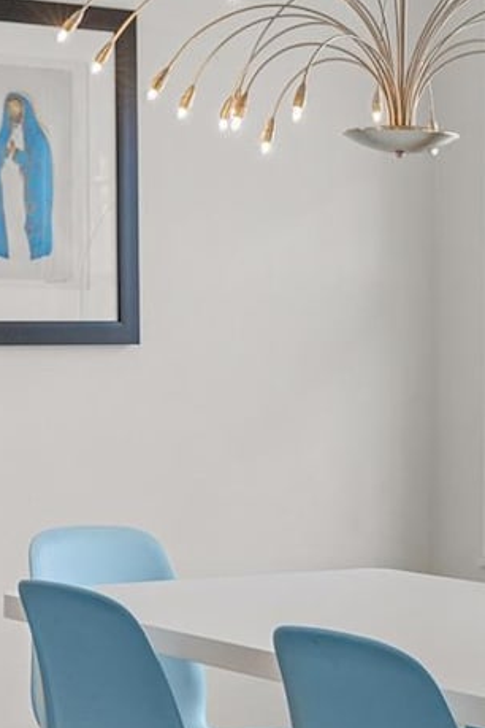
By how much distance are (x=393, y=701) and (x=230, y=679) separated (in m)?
2.57

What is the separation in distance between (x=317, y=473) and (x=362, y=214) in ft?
2.32

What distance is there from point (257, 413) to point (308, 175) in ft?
2.13

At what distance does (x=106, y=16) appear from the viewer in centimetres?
475

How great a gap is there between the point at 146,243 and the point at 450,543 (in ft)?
3.98

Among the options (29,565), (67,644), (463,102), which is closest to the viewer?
(67,644)

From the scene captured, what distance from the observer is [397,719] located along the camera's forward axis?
244 centimetres

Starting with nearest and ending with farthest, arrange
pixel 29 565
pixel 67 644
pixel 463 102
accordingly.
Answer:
pixel 67 644 → pixel 29 565 → pixel 463 102

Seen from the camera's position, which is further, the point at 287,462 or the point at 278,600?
the point at 287,462

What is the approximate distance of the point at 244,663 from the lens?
3.10 m

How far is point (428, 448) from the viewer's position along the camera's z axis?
529 centimetres

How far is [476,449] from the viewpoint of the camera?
16.9 ft

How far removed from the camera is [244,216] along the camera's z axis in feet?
16.3

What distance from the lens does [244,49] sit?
497 cm

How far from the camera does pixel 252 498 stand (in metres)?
4.97

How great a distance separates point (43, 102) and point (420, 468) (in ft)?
4.83

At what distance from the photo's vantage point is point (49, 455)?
467cm

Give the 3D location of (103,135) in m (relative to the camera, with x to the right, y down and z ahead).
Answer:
(-0.34, -0.56, 4.73)

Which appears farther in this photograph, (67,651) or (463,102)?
(463,102)

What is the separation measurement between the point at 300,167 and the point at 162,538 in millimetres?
1042

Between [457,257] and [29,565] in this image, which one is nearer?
[29,565]

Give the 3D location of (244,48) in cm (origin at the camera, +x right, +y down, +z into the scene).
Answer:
(1, -82, 497)

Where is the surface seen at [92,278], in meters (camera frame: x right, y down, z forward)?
(-0.36, -0.21, 4.71)
